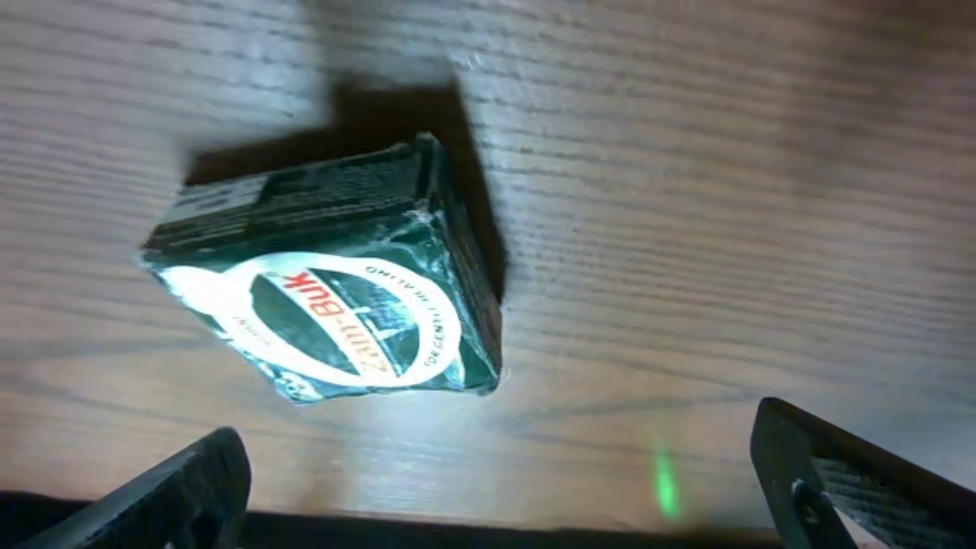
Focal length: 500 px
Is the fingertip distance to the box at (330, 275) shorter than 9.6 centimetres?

yep

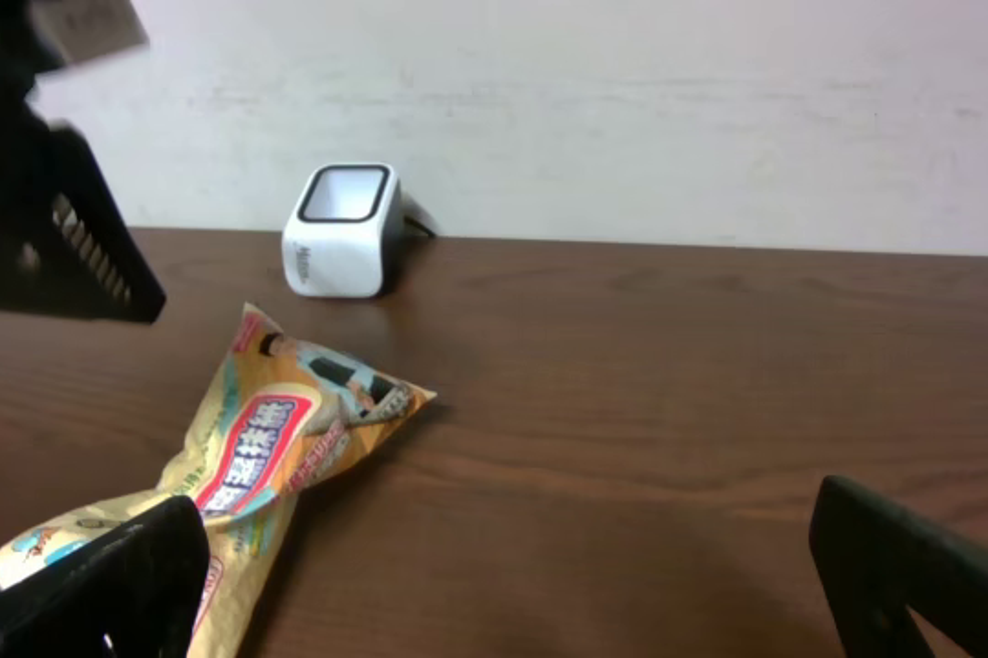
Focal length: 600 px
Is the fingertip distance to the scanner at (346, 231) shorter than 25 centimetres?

nope

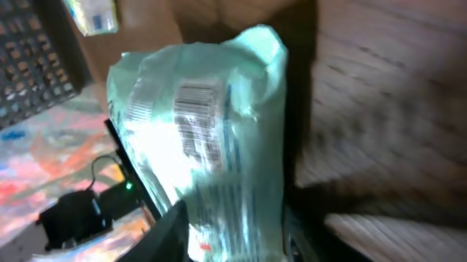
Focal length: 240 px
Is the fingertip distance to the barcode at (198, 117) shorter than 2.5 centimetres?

nope

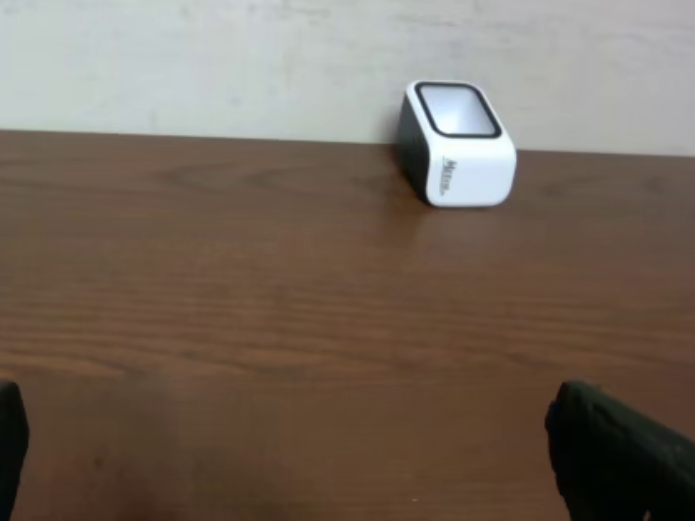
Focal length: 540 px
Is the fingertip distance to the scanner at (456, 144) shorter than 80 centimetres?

yep

